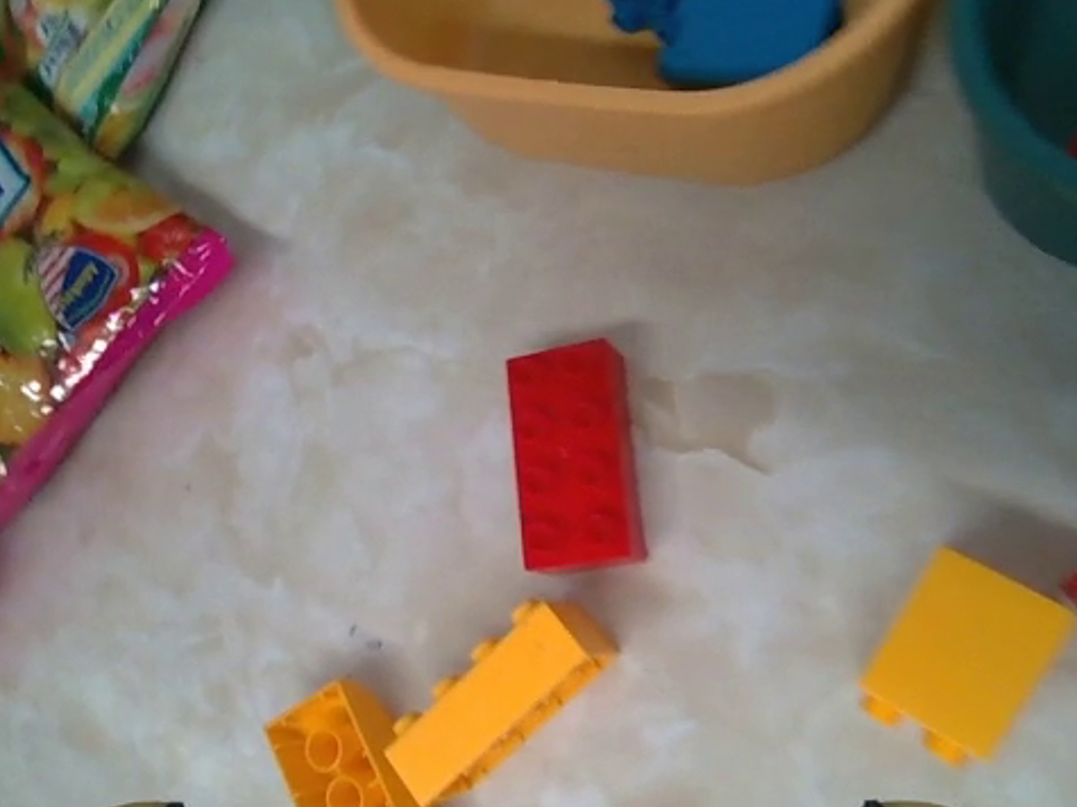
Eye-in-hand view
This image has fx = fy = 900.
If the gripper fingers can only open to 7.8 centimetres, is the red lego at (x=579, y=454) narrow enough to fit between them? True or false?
true
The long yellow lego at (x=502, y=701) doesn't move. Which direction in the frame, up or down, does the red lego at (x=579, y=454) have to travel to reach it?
down
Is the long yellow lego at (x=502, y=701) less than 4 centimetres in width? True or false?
true
